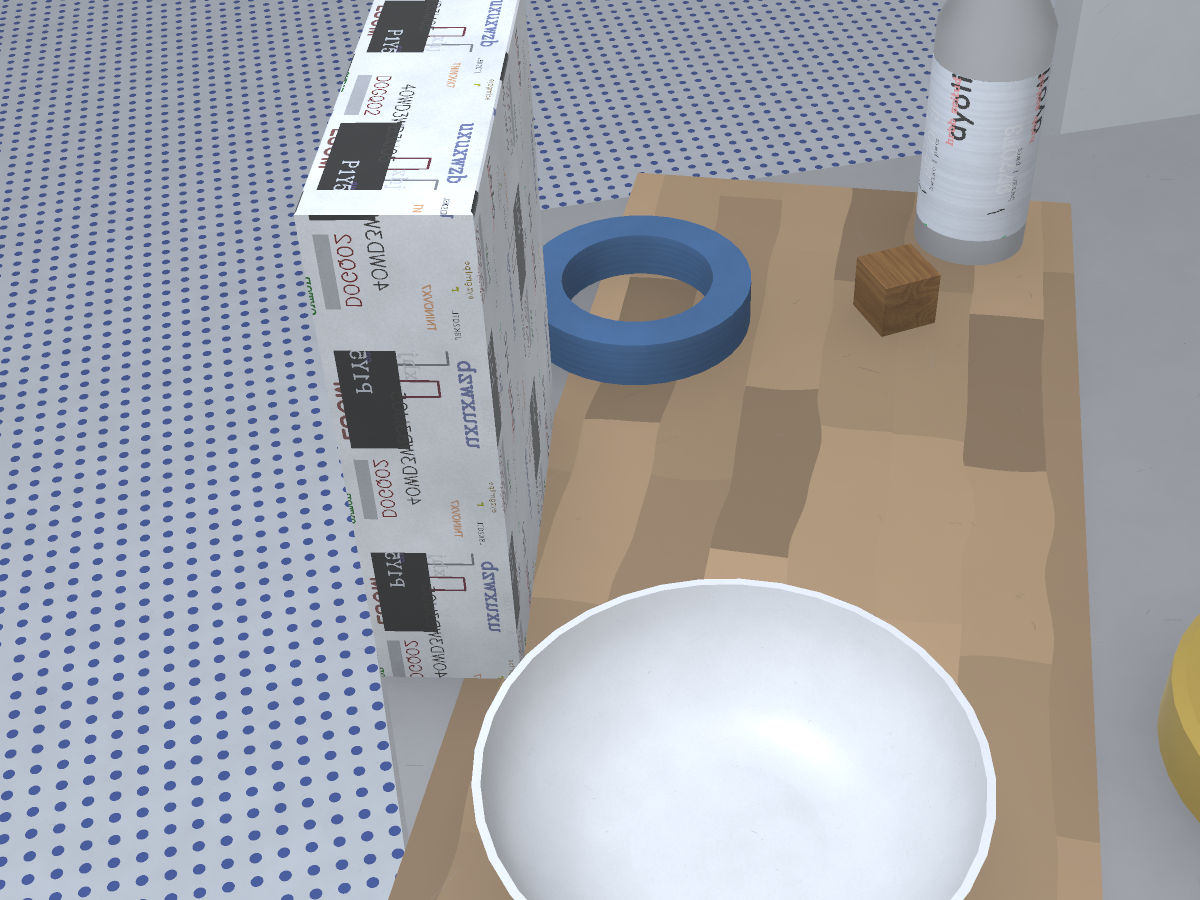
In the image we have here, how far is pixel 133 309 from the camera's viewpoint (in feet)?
7.605

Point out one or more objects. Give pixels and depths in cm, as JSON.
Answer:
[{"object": "box", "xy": [436, 328], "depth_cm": 51.7}]

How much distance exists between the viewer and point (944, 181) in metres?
0.811

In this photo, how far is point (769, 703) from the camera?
599 millimetres

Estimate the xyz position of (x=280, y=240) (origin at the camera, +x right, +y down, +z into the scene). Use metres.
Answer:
(-0.492, -0.323, 2.444)

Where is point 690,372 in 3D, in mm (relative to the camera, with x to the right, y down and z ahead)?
(44, -38, 770)

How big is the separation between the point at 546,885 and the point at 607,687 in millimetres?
86

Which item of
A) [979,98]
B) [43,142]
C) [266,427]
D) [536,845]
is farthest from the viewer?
[43,142]

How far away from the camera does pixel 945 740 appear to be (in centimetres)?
55.5

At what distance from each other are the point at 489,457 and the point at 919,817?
19.5 centimetres

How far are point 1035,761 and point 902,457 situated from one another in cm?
17.5

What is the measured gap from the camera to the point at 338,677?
1764mm

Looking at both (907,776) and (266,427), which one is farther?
(266,427)

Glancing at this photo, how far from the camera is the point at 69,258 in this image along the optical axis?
95.55 inches

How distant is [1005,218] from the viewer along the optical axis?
81.8 cm

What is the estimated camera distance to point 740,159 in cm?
257.6

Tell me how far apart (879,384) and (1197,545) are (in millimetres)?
165

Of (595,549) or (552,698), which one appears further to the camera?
(595,549)
